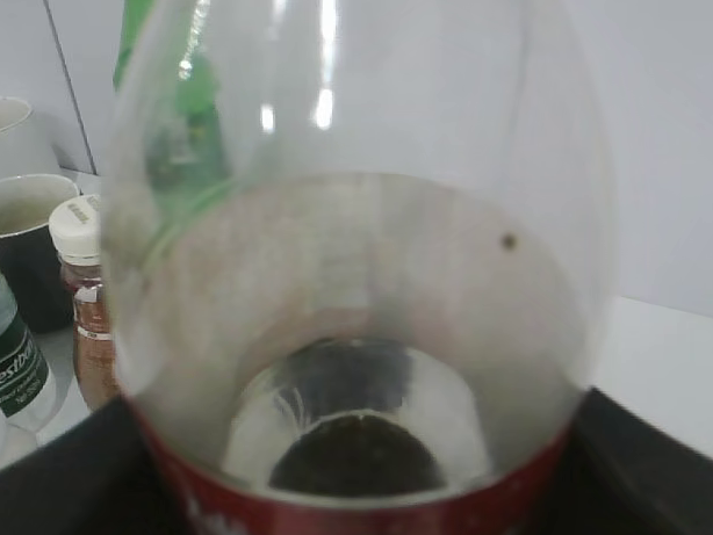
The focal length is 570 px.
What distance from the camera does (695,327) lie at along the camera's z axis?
15.32 inches

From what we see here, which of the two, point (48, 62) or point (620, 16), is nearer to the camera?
point (620, 16)

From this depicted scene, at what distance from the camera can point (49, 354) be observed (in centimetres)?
39.2

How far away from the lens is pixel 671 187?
367 millimetres

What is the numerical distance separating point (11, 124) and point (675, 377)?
0.55 meters

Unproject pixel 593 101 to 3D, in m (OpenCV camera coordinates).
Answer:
(0.153, -0.107, 0.363)

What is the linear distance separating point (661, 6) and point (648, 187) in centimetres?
11.3

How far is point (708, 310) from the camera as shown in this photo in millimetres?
395

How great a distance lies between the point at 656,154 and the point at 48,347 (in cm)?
42.2

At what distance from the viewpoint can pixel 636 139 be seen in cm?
36.1

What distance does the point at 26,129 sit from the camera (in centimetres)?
51.3

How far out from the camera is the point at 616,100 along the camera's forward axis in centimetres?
35.4

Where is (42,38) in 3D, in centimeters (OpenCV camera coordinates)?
(-27.8, -20.3, 50.5)

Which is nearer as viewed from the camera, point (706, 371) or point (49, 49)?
point (706, 371)

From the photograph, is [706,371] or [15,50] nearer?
[706,371]

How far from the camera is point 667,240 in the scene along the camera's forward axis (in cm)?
38.6

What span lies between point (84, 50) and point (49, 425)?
0.32 metres

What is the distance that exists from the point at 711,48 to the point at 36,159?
1.769 feet

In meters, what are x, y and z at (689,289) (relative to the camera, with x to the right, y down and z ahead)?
(0.229, 0.015, 0.394)

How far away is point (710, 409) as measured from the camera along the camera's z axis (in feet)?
1.11

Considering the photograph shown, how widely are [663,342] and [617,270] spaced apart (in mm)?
59
